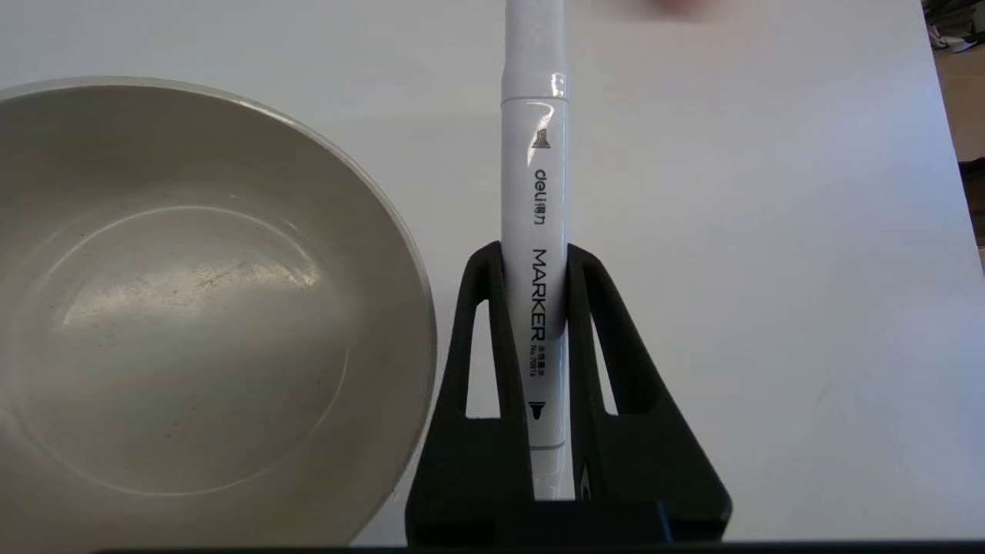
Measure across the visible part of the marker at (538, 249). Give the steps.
Actual span ≈ 1.5 cm
Opposite edges: (502, 249), (566, 249)
Span in pixels = 566 − 502 = 64 px
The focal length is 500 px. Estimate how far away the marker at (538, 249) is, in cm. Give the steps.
Depth = focal length × actual span ÷ span in pixels = 500 × 1.5 ÷ 64 = 11.7 cm
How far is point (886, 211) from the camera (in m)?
0.311
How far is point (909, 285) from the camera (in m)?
0.312
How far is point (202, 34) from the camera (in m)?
0.160
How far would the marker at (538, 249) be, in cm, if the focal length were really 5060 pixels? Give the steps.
Depth = focal length × actual span ÷ span in pixels = 5060 × 1.5 ÷ 64 = 118.6 cm
